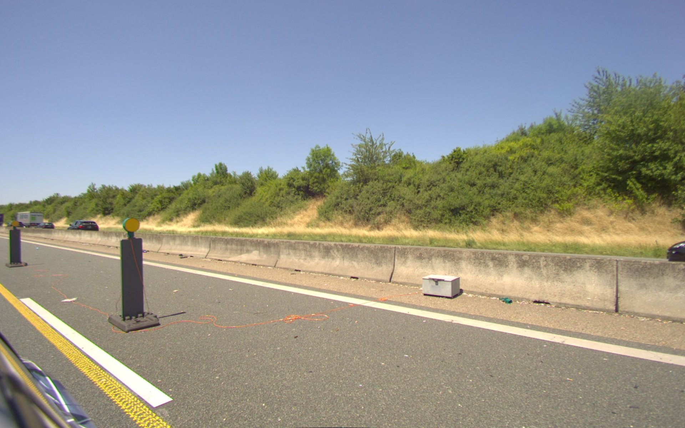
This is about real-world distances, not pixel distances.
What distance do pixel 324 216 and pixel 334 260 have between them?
30285mm

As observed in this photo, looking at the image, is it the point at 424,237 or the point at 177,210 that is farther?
the point at 177,210

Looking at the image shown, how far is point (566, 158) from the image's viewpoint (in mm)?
27310

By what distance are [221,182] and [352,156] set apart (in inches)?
1685

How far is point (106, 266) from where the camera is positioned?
11.5 m

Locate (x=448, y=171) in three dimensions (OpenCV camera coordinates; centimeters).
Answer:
(998, -363, 3189)

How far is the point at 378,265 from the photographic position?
829 cm

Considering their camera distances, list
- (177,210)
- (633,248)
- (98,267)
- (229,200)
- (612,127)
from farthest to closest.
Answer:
1. (177,210)
2. (229,200)
3. (612,127)
4. (633,248)
5. (98,267)

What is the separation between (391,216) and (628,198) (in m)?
17.2

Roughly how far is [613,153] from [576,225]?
205 inches

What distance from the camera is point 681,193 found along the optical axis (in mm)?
19797

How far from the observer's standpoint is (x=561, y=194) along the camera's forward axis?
2604cm

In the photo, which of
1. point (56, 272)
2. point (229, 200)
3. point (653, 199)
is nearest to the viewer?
point (56, 272)

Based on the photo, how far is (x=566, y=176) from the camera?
26.6 meters

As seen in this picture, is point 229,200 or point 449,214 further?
point 229,200

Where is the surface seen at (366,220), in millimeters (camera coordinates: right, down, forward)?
(2807, 746, 34555)

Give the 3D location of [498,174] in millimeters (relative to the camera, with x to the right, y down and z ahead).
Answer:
(13342, -3069, 29511)

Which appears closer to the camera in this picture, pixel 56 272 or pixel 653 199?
pixel 56 272

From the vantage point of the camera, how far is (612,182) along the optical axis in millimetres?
25648

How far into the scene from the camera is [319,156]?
44897 mm

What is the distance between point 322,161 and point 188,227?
80.9ft

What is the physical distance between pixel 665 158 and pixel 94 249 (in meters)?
34.9

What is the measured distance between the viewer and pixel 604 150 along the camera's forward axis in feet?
81.1
